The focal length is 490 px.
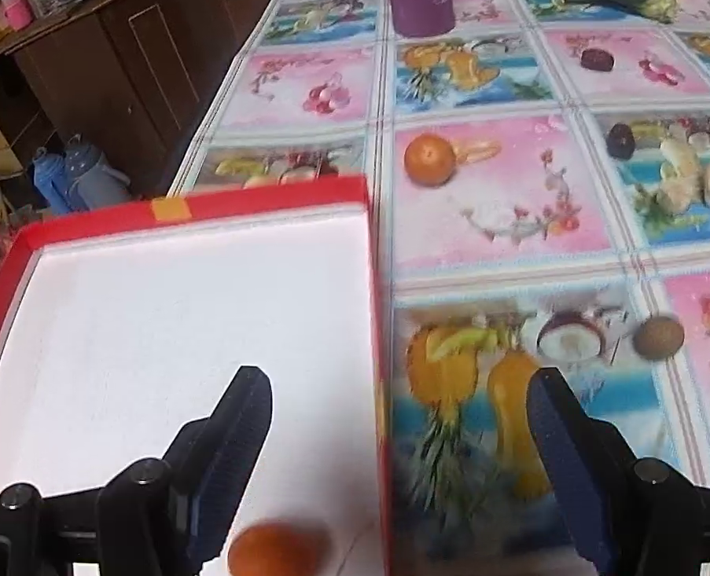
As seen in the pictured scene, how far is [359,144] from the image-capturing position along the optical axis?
0.333 metres

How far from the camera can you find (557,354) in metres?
0.211

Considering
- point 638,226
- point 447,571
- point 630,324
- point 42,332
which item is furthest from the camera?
point 42,332

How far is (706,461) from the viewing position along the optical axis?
16.0 cm

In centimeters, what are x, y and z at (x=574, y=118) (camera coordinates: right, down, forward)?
(15.4, -11.9, 30.3)

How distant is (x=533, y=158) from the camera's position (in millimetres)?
290

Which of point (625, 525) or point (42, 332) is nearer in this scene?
point (625, 525)

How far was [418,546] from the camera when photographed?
17.6 cm

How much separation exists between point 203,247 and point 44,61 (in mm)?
1448

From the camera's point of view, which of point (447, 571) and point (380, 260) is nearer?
point (447, 571)

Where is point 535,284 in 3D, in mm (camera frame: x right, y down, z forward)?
(92, -1, 236)

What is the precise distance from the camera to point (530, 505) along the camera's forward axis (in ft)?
0.572

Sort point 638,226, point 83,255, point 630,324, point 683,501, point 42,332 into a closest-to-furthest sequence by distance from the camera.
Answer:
point 683,501, point 630,324, point 638,226, point 42,332, point 83,255

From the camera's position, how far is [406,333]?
237 millimetres

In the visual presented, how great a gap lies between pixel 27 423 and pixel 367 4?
1.707 feet

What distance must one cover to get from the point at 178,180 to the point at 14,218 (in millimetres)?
1859

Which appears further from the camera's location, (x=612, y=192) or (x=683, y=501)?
(x=612, y=192)

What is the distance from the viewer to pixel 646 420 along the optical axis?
0.592 ft

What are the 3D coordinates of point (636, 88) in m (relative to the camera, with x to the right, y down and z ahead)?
(0.221, -0.156, 0.313)

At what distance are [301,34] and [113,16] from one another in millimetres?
1039

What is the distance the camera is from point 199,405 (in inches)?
8.80

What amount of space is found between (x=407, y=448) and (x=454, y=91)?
0.899 ft

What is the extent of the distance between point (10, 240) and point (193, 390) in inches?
75.16
